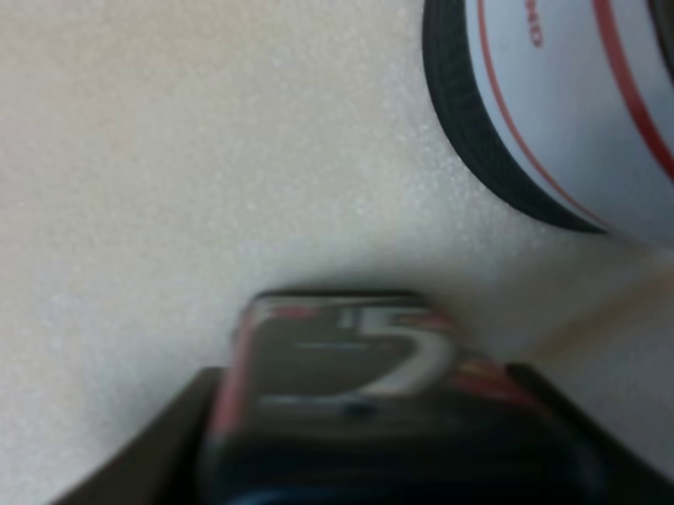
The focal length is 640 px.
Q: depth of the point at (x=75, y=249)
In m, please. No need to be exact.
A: 0.14 m.
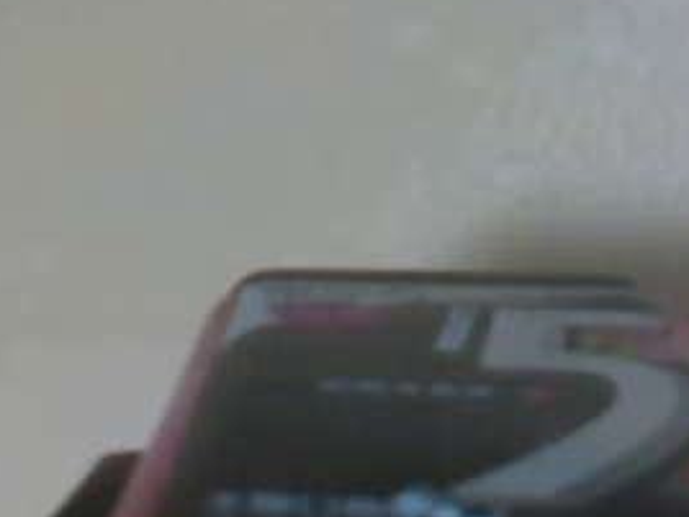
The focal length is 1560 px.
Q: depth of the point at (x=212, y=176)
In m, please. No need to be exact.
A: 0.21 m.
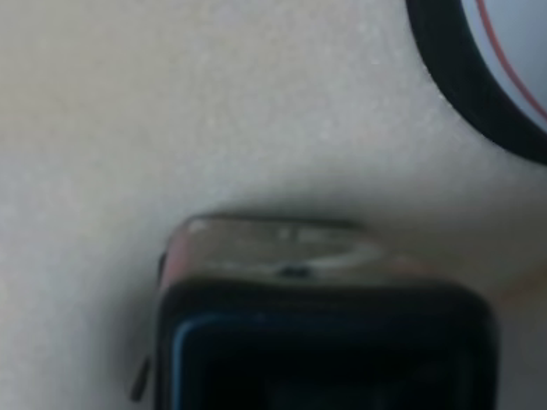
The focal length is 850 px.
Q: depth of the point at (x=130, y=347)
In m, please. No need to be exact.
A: 0.18 m.
